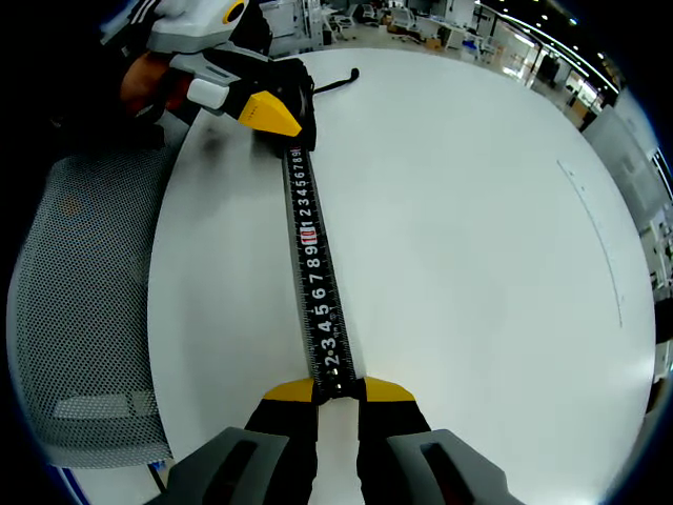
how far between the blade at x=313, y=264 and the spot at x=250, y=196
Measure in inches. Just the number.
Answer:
3.8
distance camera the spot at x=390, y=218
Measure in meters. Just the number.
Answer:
0.162
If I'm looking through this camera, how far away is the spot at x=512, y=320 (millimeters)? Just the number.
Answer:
133
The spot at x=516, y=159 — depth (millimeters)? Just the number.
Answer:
189
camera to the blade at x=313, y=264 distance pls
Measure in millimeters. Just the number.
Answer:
129
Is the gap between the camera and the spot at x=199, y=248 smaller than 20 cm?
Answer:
yes
